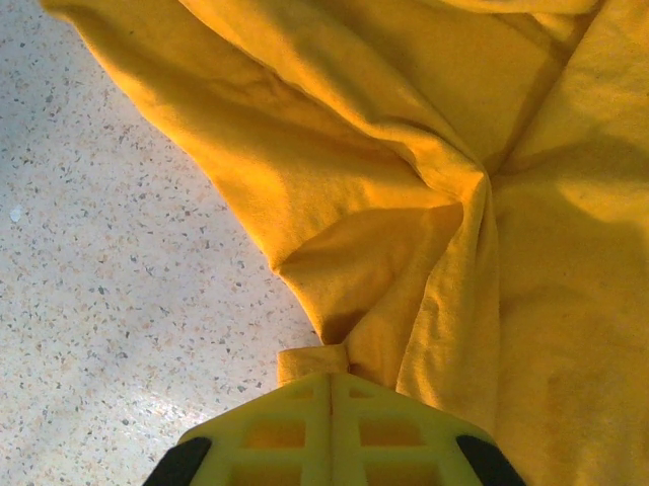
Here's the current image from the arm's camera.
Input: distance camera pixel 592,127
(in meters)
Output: about 0.170 meters
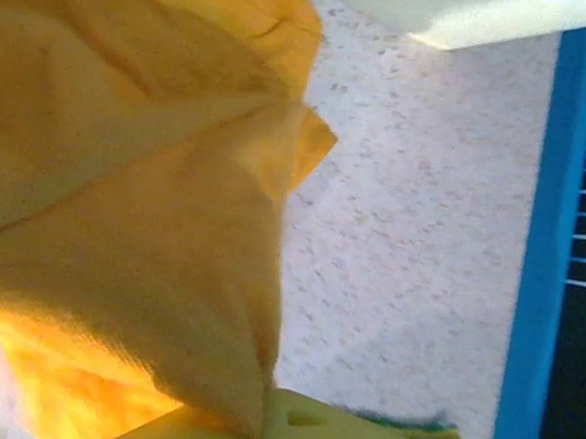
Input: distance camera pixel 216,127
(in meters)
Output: about 0.228 meters
